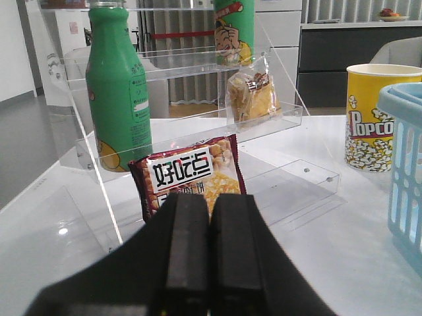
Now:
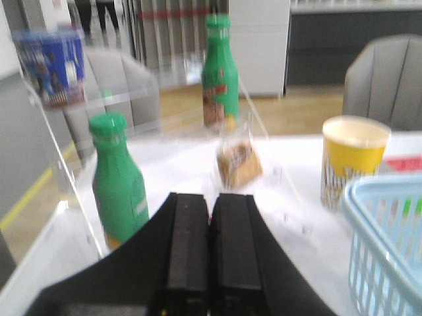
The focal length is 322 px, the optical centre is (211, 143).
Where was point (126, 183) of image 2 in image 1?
[124, 68]
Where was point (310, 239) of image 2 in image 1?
[335, 190]
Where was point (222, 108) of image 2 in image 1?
[236, 35]
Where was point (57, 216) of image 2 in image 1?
[51, 169]
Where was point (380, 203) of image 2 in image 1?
out of view
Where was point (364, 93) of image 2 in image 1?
hidden
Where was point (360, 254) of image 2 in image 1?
[405, 167]
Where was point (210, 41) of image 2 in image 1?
out of view
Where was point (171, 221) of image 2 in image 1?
on the gripper
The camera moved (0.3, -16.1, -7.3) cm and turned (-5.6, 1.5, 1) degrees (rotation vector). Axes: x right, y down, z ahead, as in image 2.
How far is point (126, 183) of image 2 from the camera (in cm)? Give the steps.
In image 1: (124, 68)
Lens distortion: small
Without the rotation = (124, 68) rotated by (5.6, -1.5, -1) degrees = (111, 35)
Parallax in y = 35 - 183 = -148 px
Pixels from centre = 35 - 143 = -108 px
Depth = (focal length * move down - pixels from centre * move ahead) / parallax = (322 * (-16.1) - (-108) * (-7.3)) / (-148) = (-5184.2 - 788.4) / (-148) = -5972.6 / (-148) = 40.4 cm
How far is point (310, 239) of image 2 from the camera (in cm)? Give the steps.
In image 1: (335, 190)
Lens distortion: small
Without the rotation = (335, 190) rotated by (5.6, -1.5, -1) degrees = (325, 156)
Parallax in y = 156 - 239 = -83 px
Pixels from centre = 156 - 143 = 13 px
Depth = (focal length * move down - pixels from centre * move ahead) / parallax = (322 * (-16.1) - 13 * (-7.3)) / (-83) = (-5184.2 - (-94.9)) / (-83) = -5089.3 / (-83) = 61.3 cm
